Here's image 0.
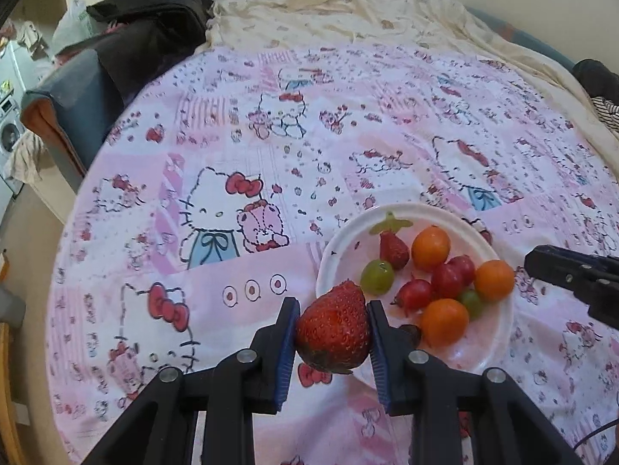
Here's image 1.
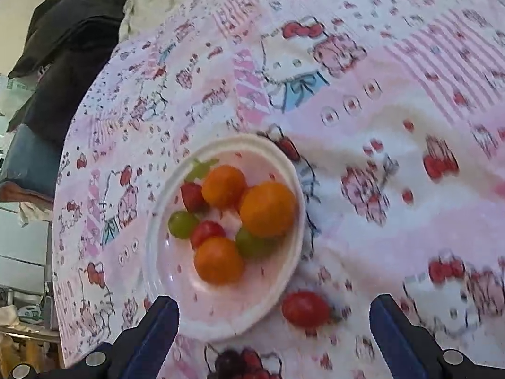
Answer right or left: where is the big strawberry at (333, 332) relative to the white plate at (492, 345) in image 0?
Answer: Left
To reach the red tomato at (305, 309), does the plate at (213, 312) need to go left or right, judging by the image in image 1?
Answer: Right
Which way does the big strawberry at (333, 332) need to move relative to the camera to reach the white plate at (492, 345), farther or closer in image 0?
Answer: Farther
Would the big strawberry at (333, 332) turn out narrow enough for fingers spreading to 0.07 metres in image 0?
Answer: Yes
